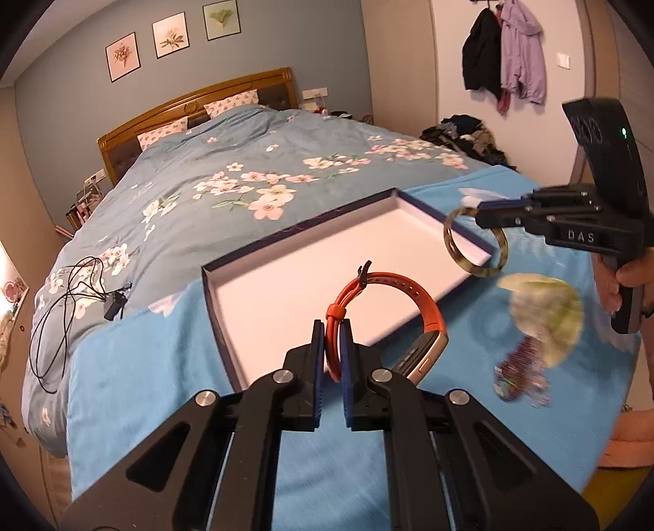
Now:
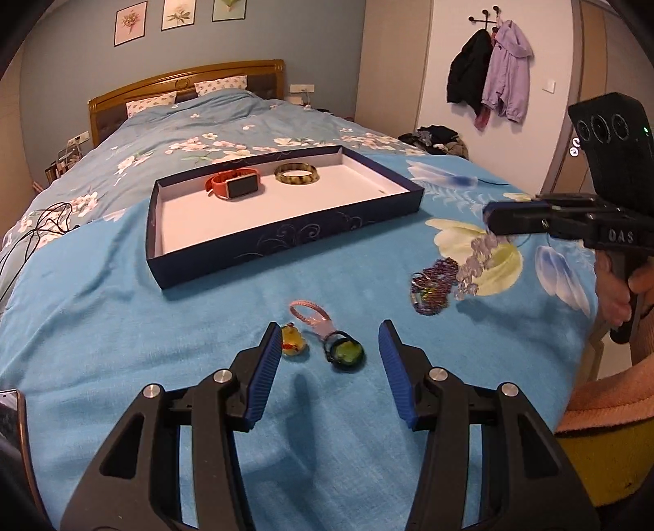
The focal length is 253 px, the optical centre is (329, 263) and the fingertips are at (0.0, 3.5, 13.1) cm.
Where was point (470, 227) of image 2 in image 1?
[537, 279]
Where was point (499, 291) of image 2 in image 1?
[564, 354]
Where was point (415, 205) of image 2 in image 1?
[487, 264]
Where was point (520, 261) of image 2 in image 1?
[580, 310]
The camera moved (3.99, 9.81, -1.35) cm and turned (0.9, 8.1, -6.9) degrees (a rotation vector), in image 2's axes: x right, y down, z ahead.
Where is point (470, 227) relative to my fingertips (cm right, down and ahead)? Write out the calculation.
Same point in image 1: (537, 279)
Lens distortion: too large to triangulate
Depth ≈ 28.4 cm
Right of the camera ≈ 18.0 cm
Down from the camera ≈ -4.6 cm
Offset = (right, down, depth) - fingertips = (18.0, -4.6, 28.4) - (0.0, 3.5, 13.1) = (18.0, -8.1, 15.3) cm
Between the fingers? no
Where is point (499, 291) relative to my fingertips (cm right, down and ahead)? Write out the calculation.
Same point in image 1: (564, 354)
Lens distortion: too large to triangulate
Depth ≈ 20.2 cm
Right of the camera ≈ 16.3 cm
Down from the camera ≈ 2.7 cm
Offset = (right, down, depth) - fingertips = (16.3, 2.7, 20.2) - (0.0, 3.5, 13.1) = (16.3, -0.8, 7.1) cm
Between the fingers? no
